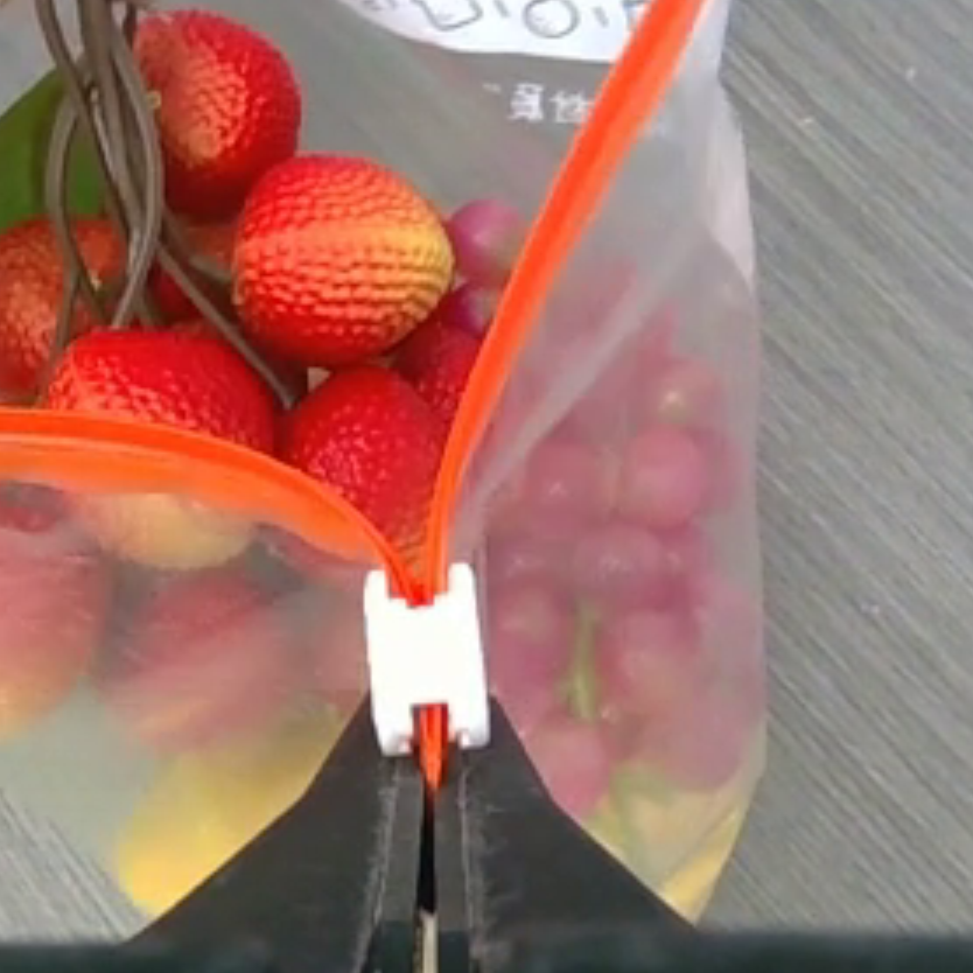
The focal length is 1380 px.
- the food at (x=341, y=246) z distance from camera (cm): 22.9
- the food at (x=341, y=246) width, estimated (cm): 3.9
